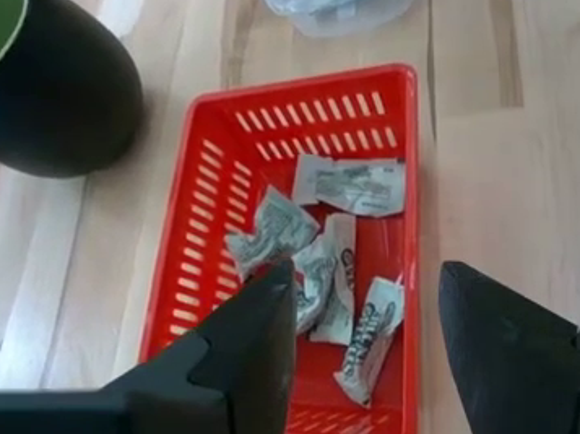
### How far away is the red plastic basket seen at (207, 202) from the hand's fingertips? (Unit: cm) Round it.
16 cm away.

